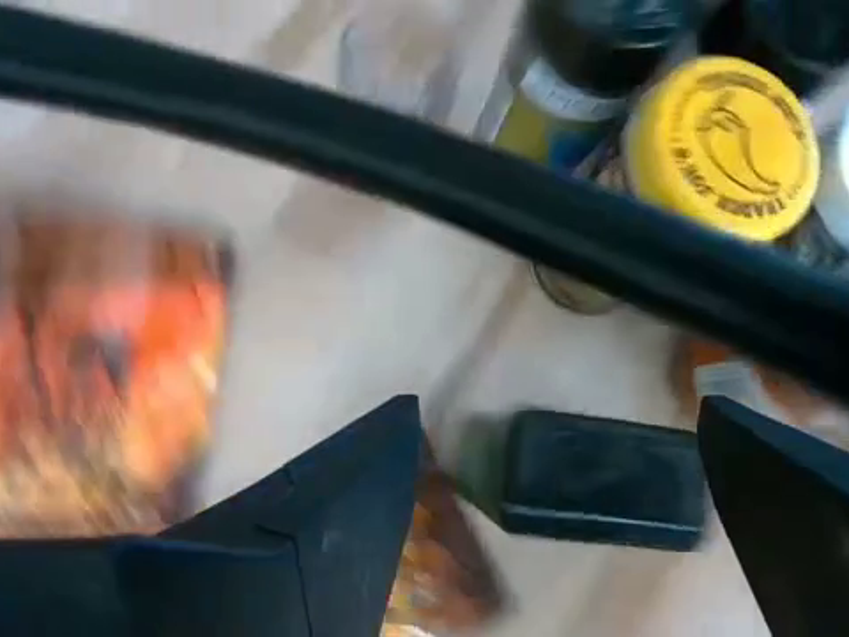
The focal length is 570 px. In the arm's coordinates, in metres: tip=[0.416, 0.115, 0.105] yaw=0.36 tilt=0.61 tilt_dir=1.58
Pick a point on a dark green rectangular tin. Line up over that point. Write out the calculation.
Dark green rectangular tin: pixel (605, 469)
Where the gripper would land: (517, 424)
Offset right in the picture ≈ 0.024 m
Offset up in the picture ≈ -0.011 m
Picture right, in the arm's axes = (cos(yaw), sin(yaw)) = (cos(0.36), sin(0.36)) = (0.936, 0.352)
Picture up, in the arm's axes = (-sin(yaw), cos(yaw)) = (-0.352, 0.936)
Move = offset right · picture right + offset up · picture up = 0.024 · (0.936, 0.352) + (-0.011) · (-0.352, 0.936) = (0.026, -0.002) m
Goal = tip + move = (0.416, 0.115) + (0.026, -0.002) = (0.442, 0.113) m
Distance to move = √(0.026² + (-0.002)²) = 0.026 m
Already lined up (within 0.02 m)? 0.026 ≥ 0.02, so no
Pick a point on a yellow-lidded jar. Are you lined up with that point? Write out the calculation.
Yellow-lidded jar: pixel (745, 145)
Where the gripper would land: (517, 424)
Offset right in the picture ≈ 0.048 m
Offset up in the picture ≈ 0.066 m
Picture right, in the arm's axes = (cos(yaw), sin(yaw)) = (cos(0.36), sin(0.36)) = (0.936, 0.352)
Picture up, in the arm's axes = (-sin(yaw), cos(yaw)) = (-0.352, 0.936)
Move = offset right · picture right + offset up · picture up = 0.048 · (0.936, 0.352) + 0.066 · (-0.352, 0.936) = (0.022, 0.079) m
Goal = tip + move = (0.416, 0.115) + (0.022, 0.079) = (0.438, 0.194) m
Distance to move = √(0.022² + 0.079²) = 0.082 m
Lined up (within 0.02 m)? 0.082 ≥ 0.02, so no
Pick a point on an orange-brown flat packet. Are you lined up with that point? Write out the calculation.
Orange-brown flat packet: pixel (85, 361)
Where the gripper would land: (517, 424)
Offset right in the picture ≈ -0.124 m
Offset up in the picture ≈ 0.019 m
Picture right, in the arm's axes = (cos(yaw), sin(yaw)) = (cos(0.36), sin(0.36)) = (0.936, 0.352)
Picture up, in the arm's axes = (-sin(yaw), cos(yaw)) = (-0.352, 0.936)
Move = offset right · picture right + offset up · picture up = -0.124 · (0.936, 0.352) + 0.019 · (-0.352, 0.936) = (-0.123, -0.026) m
Goal = tip + move = (0.416, 0.115) + (-0.123, -0.026) = (0.293, 0.089) m
Distance to move = √((-0.123)² + (-0.026)²) = 0.126 m
Lined up (within 0.02 m)? 0.126 ≥ 0.02, so no
